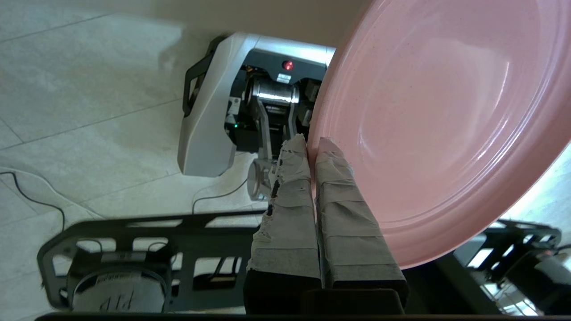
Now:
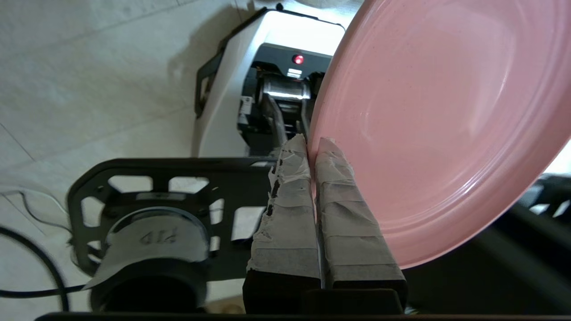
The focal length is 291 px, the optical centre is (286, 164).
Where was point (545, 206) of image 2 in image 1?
[490, 248]
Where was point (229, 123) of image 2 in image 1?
[216, 123]
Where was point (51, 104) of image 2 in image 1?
[40, 90]
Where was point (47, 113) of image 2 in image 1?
[37, 99]
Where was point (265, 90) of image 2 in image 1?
[254, 91]
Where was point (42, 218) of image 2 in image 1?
[33, 197]
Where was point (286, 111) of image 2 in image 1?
[275, 113]
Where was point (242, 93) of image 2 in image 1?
[231, 95]
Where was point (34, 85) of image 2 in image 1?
[22, 70]
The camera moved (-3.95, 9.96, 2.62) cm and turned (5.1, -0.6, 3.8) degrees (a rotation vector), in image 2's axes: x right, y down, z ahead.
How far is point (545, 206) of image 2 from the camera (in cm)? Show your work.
Same point in image 1: (490, 248)
Lens distortion: small
Without the rotation = (490, 248) rotated by (-5.1, 0.6, -3.8) degrees = (507, 263)
Disparity in y = 263 - 206 = 57 px
Pixels from centre = 263 - 164 = 99 px
Depth = (focal length * move down - pixels from centre * move ahead) / disparity = (291 * 9.96 - 99 * 2.62) / 57 = (2898.36 - 259.38) / 57 = 2638.98 / 57 = 46.3 cm
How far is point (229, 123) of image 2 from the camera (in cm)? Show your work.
Same point in image 1: (216, 123)
Lens distortion: small
Without the rotation = (216, 123) rotated by (-5.1, 0.6, -3.8) degrees = (218, 154)
Disparity in y = 154 - 123 = 31 px
Pixels from centre = 154 - 164 = -10 px
Depth = (focal length * move down - pixels from centre * move ahead) / disparity = (291 * 9.96 - (-10) * 2.62) / 31 = (2898.36 - (-26.2)) / 31 = 2924.56 / 31 = 94.3 cm
